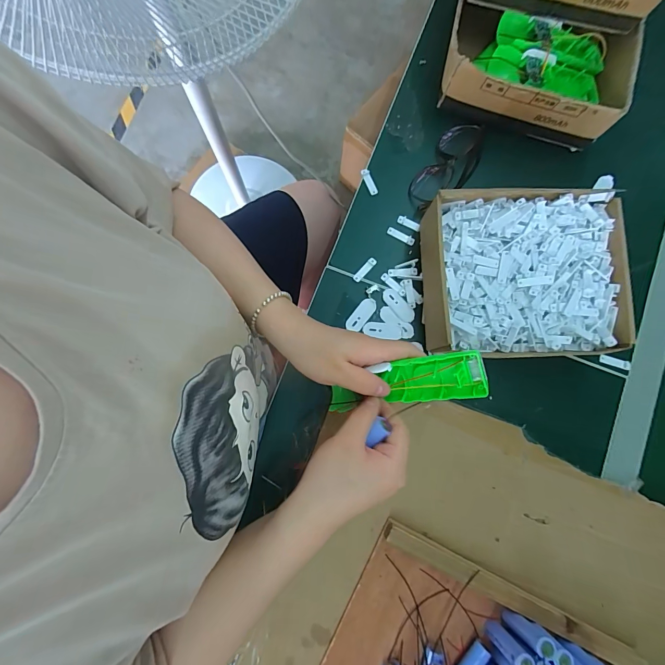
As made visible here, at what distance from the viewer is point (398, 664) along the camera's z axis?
379 millimetres

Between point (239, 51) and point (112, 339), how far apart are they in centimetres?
41.4

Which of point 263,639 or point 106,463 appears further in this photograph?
point 263,639

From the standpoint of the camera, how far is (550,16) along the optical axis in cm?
42.8

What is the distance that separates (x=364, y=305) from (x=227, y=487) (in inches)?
10.47

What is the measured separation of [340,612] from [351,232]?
44.9 centimetres

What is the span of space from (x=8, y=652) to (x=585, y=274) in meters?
0.53

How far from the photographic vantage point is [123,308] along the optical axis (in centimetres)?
21.0

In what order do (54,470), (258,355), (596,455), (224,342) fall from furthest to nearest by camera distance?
(596,455) → (258,355) → (224,342) → (54,470)

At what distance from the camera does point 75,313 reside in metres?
0.18

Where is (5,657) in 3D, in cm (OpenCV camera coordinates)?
(-13.3, 13.3, 14.6)

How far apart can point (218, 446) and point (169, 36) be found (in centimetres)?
46.7

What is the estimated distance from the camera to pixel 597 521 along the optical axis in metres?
0.41

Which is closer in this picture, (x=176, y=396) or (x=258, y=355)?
(x=176, y=396)

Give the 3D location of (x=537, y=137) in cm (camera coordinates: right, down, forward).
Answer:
(27.0, -25.7, 47.4)

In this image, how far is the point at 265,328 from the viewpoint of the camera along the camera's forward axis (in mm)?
350

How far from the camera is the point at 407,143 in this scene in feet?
1.60

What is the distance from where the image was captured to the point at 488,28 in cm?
45.0

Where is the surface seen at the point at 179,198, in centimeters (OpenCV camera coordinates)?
(-16.1, -14.0, 37.6)

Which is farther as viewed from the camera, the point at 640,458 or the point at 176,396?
the point at 640,458

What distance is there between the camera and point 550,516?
41.4 centimetres

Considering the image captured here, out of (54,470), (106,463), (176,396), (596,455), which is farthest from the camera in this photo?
(596,455)

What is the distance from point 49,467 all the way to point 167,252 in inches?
6.47
